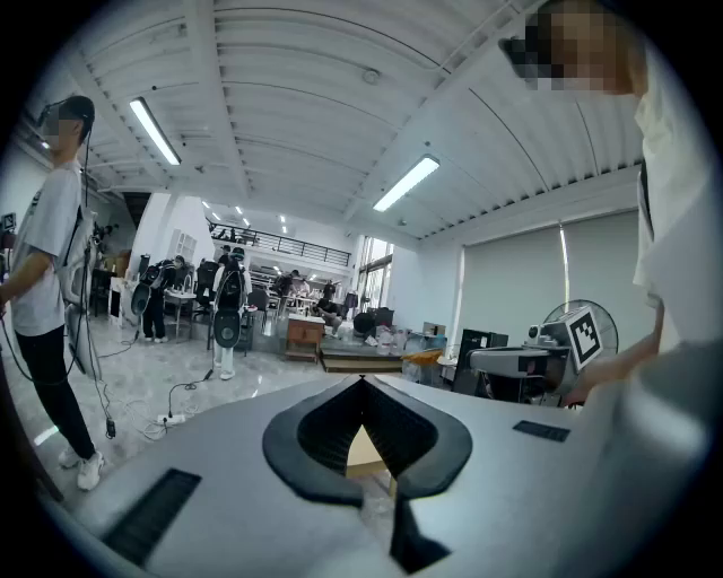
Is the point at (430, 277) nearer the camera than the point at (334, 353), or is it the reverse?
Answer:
the point at (334, 353)
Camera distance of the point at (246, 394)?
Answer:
146 cm
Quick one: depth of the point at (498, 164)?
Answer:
138 cm
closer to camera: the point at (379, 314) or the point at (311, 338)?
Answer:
the point at (311, 338)
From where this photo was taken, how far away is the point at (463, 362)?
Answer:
175 cm
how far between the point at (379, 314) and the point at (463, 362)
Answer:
247 cm
